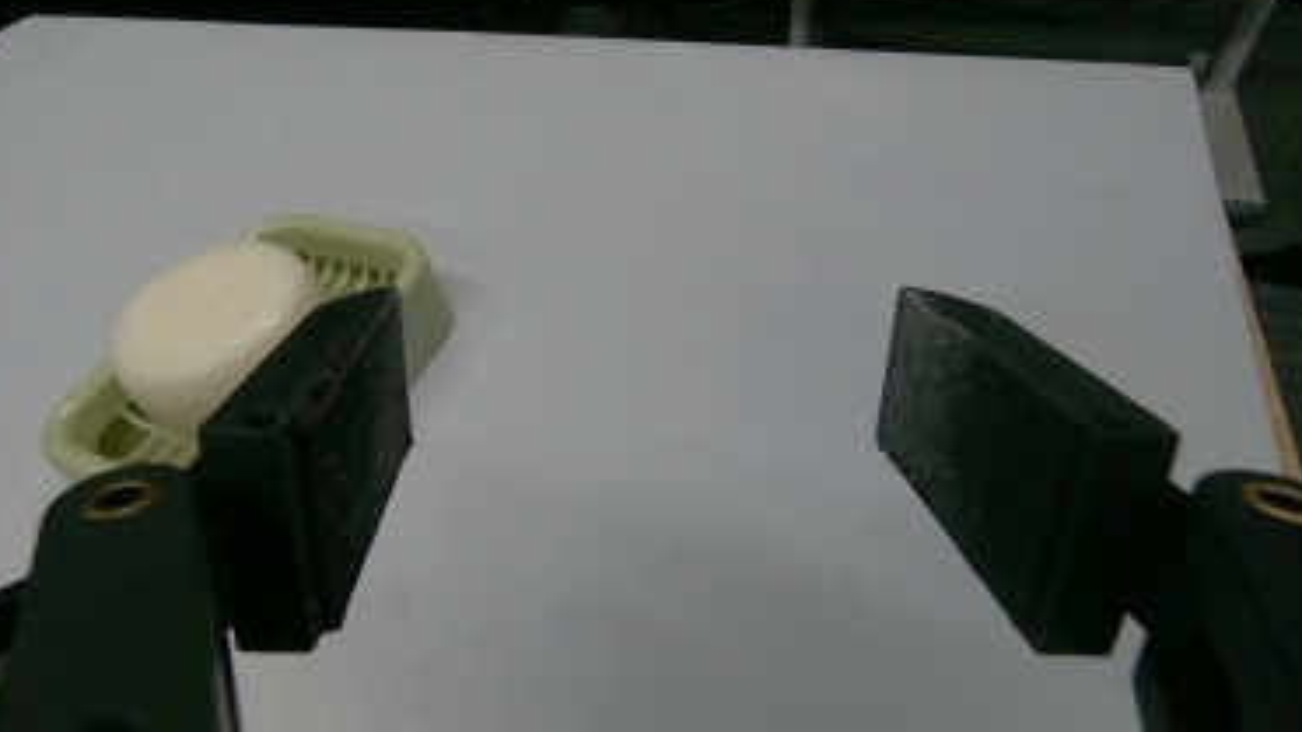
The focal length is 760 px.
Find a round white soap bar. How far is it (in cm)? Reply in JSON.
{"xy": [215, 313], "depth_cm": 22.8}
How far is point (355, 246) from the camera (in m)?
0.282
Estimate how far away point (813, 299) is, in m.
0.269
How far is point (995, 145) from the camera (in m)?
0.315
